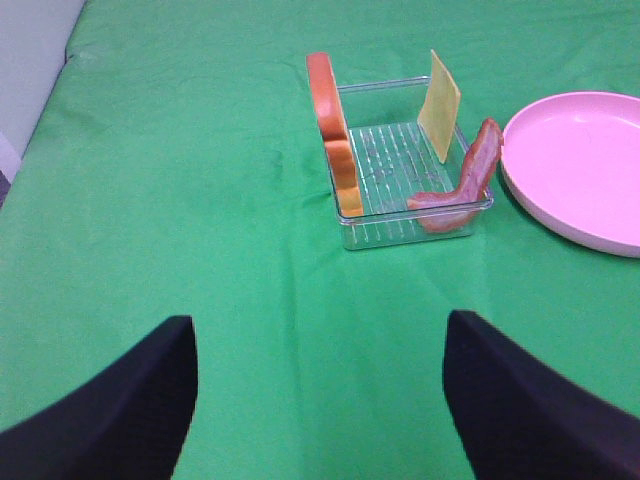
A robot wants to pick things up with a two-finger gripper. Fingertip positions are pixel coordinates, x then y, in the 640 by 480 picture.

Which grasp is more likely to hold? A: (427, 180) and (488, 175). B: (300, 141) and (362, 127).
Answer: B

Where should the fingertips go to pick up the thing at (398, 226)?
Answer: [[404, 184], [438, 248]]

